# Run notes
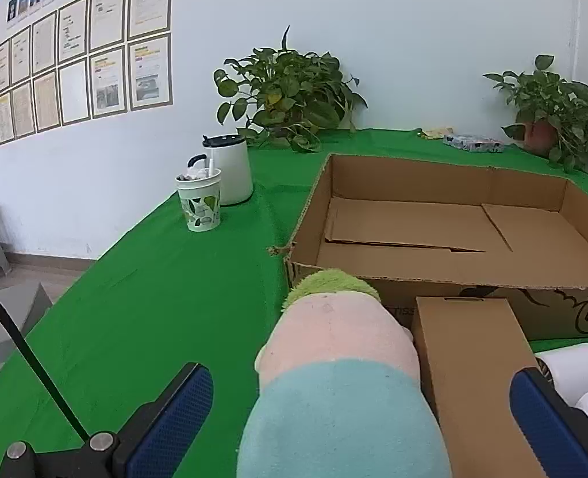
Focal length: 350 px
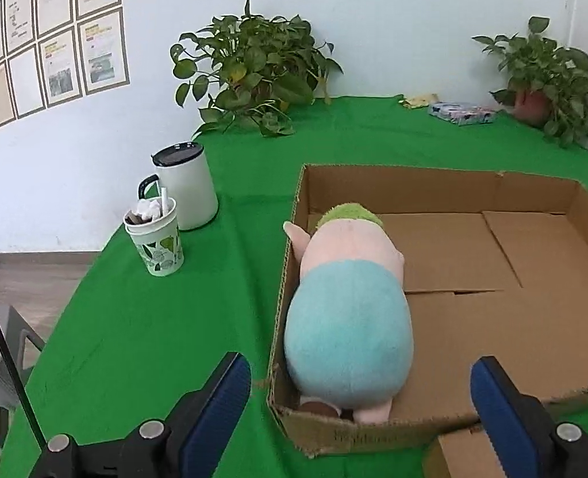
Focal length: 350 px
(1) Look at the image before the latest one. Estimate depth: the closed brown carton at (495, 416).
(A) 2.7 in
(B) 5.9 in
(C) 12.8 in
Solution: B
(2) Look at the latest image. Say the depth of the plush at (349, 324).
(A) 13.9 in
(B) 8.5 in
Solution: B
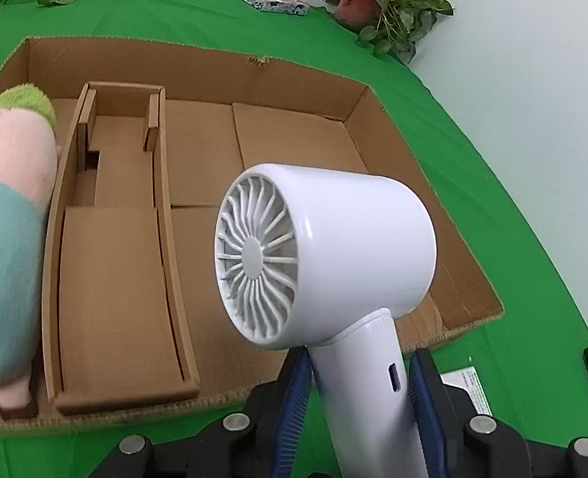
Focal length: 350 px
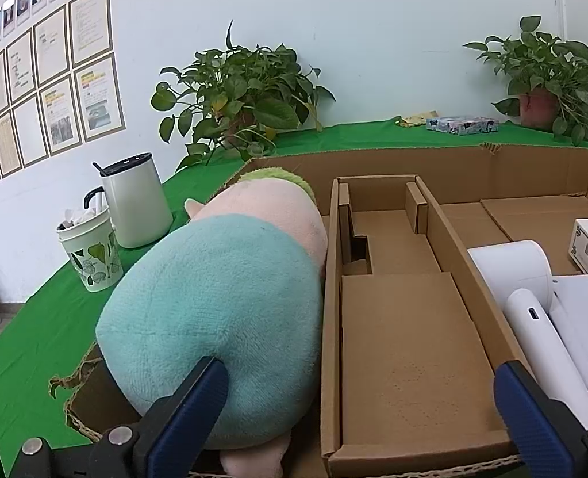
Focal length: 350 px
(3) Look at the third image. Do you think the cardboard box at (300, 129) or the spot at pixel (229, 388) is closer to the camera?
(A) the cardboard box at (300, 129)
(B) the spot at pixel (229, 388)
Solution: B
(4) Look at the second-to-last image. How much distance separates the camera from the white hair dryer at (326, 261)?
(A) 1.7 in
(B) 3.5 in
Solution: B
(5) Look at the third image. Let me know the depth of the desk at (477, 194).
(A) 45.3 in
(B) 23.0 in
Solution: B
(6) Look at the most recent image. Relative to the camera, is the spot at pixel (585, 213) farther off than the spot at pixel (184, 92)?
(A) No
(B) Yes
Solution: A
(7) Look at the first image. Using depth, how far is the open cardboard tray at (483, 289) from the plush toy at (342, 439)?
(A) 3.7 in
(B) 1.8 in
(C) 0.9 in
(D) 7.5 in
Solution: D
